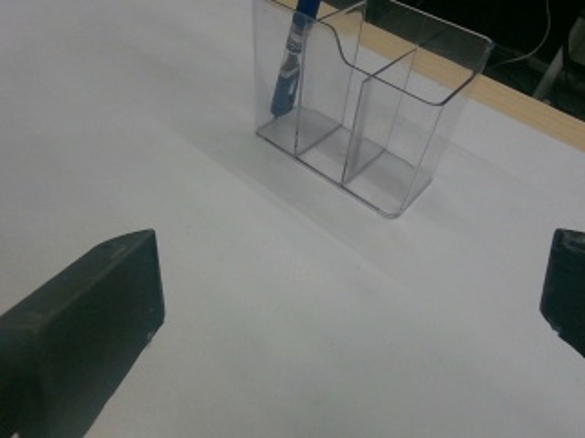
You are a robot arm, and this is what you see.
farther from camera (point (390, 123) vs point (152, 123)): Point (152, 123)
real distance point (390, 123) to point (567, 415): 6.6 in
camera-to-point (158, 181) distance: 10.4 in
point (222, 66) depth (from camera): 14.3 in
